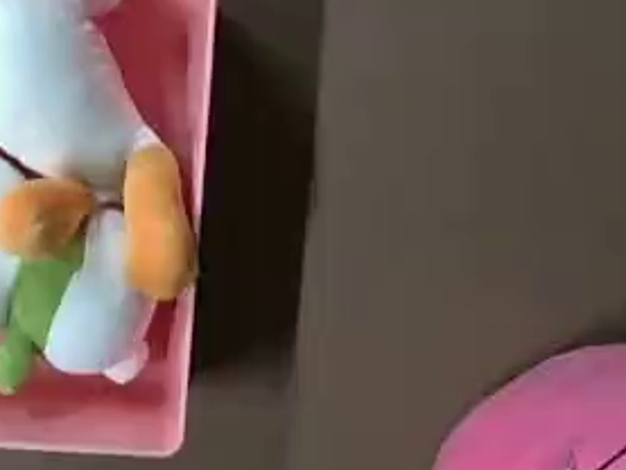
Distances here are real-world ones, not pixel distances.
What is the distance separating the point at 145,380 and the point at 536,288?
0.962 ft

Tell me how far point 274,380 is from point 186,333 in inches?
5.23

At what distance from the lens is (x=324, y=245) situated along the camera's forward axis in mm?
646

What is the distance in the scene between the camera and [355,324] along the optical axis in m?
0.659

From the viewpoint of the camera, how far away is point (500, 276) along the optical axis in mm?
672

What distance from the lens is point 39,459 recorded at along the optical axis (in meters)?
0.632

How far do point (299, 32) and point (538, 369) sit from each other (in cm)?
29.6

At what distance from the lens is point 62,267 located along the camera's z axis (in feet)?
1.671

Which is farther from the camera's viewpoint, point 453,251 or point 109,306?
point 453,251

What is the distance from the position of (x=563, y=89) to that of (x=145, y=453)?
38.7 centimetres

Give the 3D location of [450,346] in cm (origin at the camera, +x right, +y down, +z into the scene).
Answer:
(9.7, 8.2, 67.4)

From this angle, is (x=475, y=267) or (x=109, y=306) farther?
(x=475, y=267)

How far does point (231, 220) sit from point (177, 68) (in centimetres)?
11.4

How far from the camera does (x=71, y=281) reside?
516 mm

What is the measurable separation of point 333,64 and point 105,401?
28.6 cm

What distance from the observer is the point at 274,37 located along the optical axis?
2.022 ft

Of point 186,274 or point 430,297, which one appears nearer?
point 186,274

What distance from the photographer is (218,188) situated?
62.5 centimetres

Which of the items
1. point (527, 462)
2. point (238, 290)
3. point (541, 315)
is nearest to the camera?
point (527, 462)

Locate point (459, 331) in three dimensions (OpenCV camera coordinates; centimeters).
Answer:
(10.4, 7.0, 67.3)

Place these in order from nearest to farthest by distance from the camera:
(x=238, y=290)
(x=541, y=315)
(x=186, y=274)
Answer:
(x=186, y=274), (x=238, y=290), (x=541, y=315)

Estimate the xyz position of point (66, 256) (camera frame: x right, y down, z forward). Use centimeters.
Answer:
(-14.8, 1.3, 50.9)

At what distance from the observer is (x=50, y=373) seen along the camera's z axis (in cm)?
61.9
